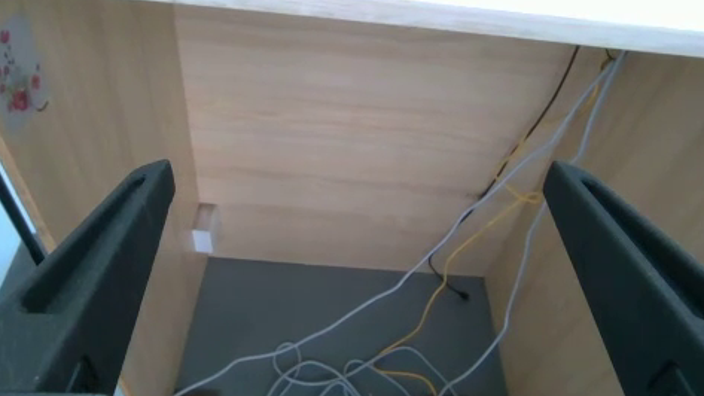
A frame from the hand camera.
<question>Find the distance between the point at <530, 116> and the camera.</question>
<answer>About 98.3 cm</answer>
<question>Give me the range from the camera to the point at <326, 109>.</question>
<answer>About 97.2 cm</answer>
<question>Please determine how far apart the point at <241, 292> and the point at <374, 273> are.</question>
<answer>About 35.4 cm</answer>
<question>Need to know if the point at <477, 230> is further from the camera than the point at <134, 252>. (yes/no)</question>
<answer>Yes</answer>
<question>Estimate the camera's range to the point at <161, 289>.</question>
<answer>About 91.6 cm</answer>
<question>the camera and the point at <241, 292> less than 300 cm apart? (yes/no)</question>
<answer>Yes</answer>
